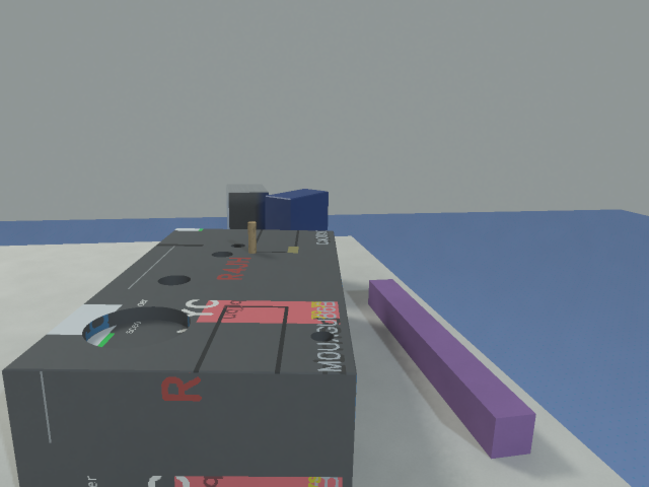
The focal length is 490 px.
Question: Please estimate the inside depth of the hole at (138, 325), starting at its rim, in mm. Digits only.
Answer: 6

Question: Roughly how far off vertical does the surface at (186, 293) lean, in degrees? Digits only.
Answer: 90

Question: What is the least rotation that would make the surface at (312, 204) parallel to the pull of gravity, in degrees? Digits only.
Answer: 0

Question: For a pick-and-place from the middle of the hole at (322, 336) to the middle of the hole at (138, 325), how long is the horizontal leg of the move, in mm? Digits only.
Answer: 70

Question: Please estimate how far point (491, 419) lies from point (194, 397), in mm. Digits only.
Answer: 127

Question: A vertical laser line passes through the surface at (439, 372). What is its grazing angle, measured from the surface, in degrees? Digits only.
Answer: 0

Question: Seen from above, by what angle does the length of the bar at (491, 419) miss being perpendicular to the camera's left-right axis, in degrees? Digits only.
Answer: 12

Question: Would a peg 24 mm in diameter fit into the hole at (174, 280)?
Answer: nope

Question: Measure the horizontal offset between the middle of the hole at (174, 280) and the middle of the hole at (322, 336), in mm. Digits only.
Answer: 94

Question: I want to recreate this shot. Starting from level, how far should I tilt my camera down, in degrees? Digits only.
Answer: 14

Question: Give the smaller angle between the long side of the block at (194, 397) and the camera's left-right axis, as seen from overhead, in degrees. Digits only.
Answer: 89

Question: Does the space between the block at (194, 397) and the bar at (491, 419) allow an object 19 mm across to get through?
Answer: yep

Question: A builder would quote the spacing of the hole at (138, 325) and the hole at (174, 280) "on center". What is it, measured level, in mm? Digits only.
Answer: 54

